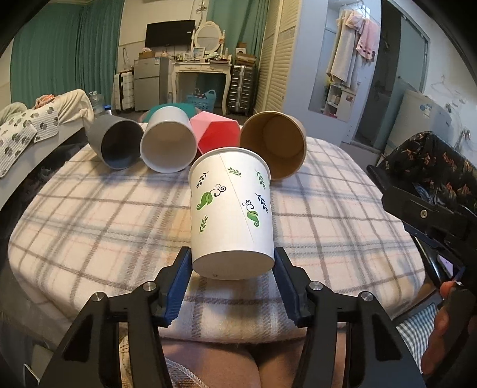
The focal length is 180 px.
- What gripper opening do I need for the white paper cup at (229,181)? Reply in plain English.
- About 5.1 cm.
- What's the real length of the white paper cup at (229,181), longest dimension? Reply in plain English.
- About 9.2 cm, I think.
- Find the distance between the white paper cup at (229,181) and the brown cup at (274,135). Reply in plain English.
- I get 20.0 cm.
